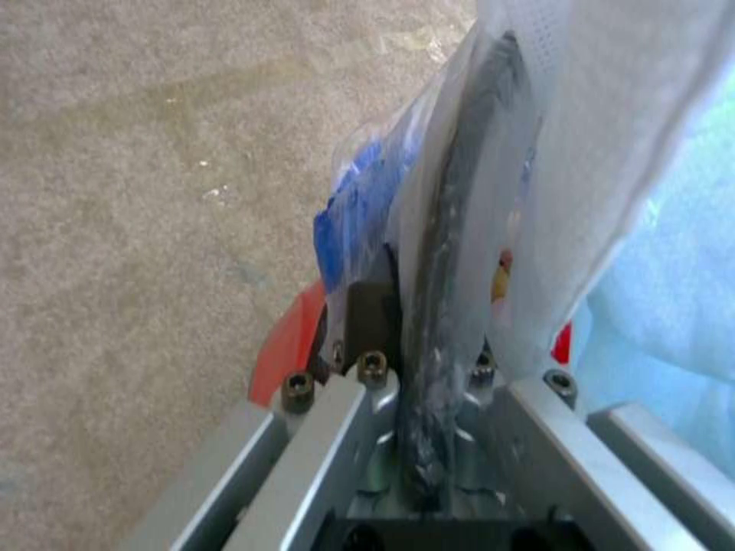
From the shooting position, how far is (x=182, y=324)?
0.39 m

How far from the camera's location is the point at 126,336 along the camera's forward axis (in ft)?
1.20

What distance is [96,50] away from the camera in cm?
47.9

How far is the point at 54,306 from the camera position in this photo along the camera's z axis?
0.35m

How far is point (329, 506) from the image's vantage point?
70 mm

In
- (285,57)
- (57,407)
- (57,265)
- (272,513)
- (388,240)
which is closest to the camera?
(272,513)

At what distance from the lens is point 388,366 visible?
0.10 metres

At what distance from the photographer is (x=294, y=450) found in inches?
2.81

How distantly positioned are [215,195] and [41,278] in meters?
0.18

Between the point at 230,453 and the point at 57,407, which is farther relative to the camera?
the point at 57,407

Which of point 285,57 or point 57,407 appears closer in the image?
point 57,407

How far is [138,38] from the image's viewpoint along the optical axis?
0.52 meters

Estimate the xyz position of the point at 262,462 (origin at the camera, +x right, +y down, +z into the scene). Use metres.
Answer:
(-0.021, 0.029, 0.077)

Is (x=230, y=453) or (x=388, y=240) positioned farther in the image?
(x=388, y=240)

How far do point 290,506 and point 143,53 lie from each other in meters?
0.59

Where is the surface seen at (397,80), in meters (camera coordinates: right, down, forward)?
(0.060, -0.280, 0.727)

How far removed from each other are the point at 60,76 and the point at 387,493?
1.822ft

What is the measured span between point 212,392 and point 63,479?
0.408ft

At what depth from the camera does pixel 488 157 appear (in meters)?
0.09

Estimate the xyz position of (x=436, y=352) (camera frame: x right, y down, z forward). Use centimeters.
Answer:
(1.7, 1.4, 8.9)

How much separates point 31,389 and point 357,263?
1.155 ft

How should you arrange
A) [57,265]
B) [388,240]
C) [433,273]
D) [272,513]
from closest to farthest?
[272,513], [433,273], [388,240], [57,265]

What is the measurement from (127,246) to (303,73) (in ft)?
1.16
